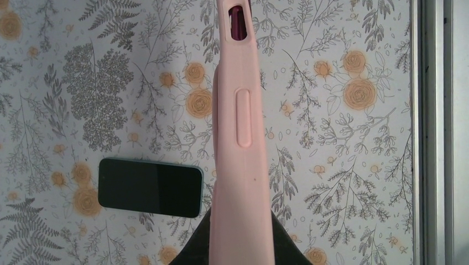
Keeping the pink phone case @ column 241, row 237 where it is, which way must the black phone @ column 142, row 186 be moved to reach it, right or left? right
Is the black phone @ column 142, row 186 narrow enough for the fingers, given they open to 5 cm? (Y/N) N.
How does the black phone @ column 142, row 186 compare with the pink phone case @ column 241, row 237 in distance from the camera? Answer closer or farther. farther
